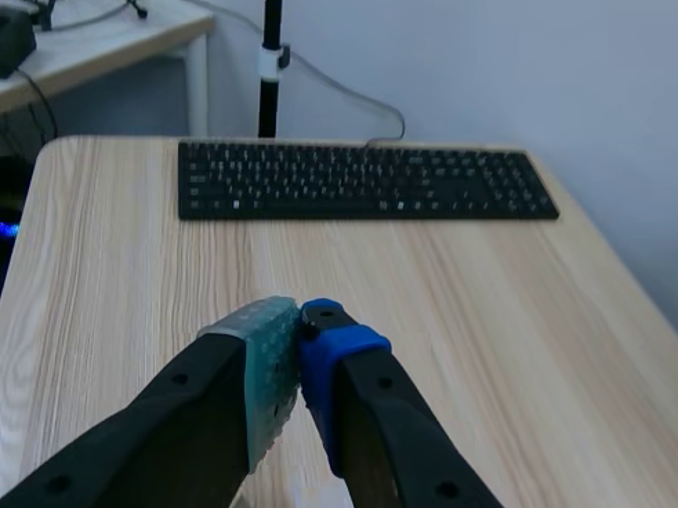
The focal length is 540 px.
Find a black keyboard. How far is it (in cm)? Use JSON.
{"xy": [363, 182], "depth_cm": 57.8}
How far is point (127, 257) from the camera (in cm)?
47.7
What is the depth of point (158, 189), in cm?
54.3
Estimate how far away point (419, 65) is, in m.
0.727
